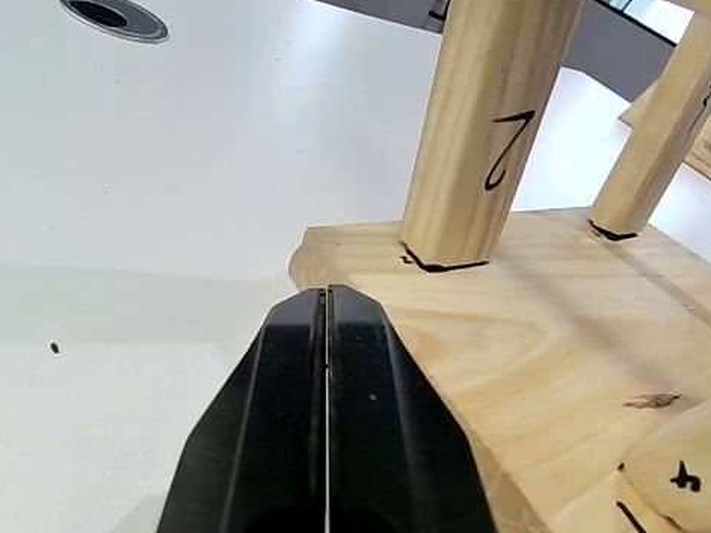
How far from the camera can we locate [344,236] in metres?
0.178

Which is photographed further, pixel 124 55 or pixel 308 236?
pixel 124 55

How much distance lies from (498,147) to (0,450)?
0.154 meters

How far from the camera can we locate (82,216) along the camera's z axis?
0.522 ft

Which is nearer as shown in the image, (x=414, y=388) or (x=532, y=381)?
(x=414, y=388)

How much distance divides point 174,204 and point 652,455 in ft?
0.591

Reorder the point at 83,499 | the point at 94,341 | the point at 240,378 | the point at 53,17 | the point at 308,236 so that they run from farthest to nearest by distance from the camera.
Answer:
the point at 53,17 → the point at 308,236 → the point at 94,341 → the point at 83,499 → the point at 240,378

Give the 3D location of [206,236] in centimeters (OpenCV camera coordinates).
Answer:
(-6.0, -1.2, 17.9)

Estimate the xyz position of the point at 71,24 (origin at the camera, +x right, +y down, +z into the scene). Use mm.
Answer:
(-156, -133, 244)

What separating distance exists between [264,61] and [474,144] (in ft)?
0.807

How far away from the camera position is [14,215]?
147mm

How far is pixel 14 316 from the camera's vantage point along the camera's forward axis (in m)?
0.124

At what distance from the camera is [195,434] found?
0.064 metres

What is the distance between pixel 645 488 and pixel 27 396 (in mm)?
161

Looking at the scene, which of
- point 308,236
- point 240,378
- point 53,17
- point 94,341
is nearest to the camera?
point 240,378

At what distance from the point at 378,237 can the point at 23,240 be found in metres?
0.123

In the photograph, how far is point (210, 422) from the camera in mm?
64

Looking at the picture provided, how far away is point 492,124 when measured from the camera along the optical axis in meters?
0.136

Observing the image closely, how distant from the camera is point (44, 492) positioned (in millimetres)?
99

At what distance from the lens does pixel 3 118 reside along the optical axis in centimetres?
17.4

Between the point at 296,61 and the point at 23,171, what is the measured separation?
0.248 meters

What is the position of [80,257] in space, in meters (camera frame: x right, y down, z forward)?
(-0.091, -0.003, 0.147)

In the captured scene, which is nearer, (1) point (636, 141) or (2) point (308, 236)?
(2) point (308, 236)
